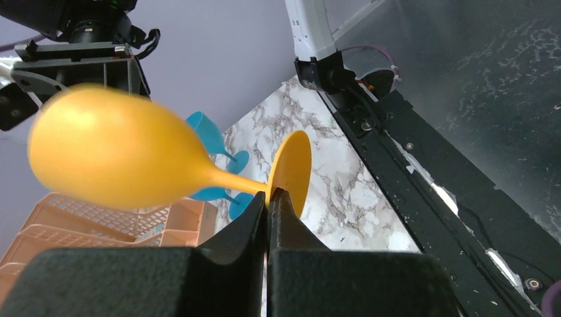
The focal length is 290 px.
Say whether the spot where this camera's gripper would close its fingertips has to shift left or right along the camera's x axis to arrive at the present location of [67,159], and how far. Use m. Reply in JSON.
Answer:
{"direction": "left", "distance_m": 0.114}

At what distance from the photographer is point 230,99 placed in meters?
0.877

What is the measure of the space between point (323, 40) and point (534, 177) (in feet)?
1.170

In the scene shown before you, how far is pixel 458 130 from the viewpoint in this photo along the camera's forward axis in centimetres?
44.0

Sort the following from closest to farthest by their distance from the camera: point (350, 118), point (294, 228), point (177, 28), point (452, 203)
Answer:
point (294, 228), point (452, 203), point (350, 118), point (177, 28)

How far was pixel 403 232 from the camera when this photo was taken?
0.410m

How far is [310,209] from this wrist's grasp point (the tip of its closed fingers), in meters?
0.392

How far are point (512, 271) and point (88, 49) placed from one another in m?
0.488

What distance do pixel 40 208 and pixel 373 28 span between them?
2.990ft

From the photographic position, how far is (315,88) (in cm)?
53.2

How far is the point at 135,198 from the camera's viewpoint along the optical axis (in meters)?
0.174

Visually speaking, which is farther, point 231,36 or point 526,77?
point 231,36

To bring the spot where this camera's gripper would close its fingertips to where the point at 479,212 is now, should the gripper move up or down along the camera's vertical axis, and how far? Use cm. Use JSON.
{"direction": "down", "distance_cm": 4.6}

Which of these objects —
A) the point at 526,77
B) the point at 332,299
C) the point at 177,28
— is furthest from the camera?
the point at 177,28

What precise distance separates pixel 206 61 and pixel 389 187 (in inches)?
23.44

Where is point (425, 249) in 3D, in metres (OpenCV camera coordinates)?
(0.190, 0.117, 0.381)

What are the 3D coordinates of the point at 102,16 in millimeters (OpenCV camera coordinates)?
(-193, -156, 302)

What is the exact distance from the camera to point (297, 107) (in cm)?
73.0

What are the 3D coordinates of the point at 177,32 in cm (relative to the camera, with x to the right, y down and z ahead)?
(-26.9, -32.9, 72.2)

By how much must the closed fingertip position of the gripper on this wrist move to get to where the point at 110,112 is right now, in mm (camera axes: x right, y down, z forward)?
(-96, -48, 21)

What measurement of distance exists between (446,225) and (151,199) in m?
0.368

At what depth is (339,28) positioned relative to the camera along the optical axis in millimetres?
807

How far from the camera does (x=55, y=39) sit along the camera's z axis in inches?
12.03

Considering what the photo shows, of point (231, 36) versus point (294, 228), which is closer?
point (294, 228)

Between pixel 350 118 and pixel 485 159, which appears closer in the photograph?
pixel 485 159

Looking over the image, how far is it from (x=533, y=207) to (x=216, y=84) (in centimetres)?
75.7

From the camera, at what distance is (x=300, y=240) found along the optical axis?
0.083 meters
